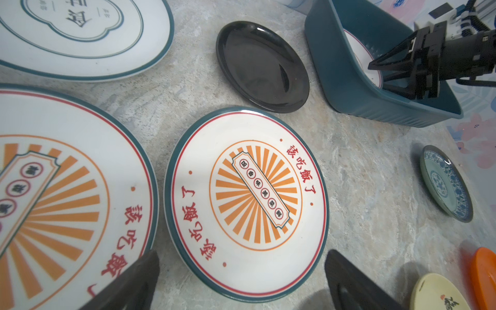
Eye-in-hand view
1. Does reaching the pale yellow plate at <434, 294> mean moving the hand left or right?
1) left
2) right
2) right
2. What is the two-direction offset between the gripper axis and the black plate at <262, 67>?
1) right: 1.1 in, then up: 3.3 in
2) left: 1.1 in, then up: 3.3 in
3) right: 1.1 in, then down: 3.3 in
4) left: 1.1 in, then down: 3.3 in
1) right: 1.1 in, then up: 3.3 in
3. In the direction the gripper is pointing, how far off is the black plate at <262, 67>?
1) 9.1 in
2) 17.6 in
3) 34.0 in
1) 9.1 in
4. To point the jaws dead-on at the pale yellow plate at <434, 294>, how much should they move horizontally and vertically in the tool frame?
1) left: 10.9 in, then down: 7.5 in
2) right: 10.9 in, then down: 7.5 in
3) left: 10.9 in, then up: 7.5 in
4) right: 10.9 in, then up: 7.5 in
2) right: 10.9 in, then down: 7.5 in
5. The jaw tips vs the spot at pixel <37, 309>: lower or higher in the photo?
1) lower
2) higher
2) higher
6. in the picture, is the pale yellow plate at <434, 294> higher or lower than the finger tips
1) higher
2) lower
2) lower
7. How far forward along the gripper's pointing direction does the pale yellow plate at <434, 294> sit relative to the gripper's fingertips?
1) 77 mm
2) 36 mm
1) 77 mm
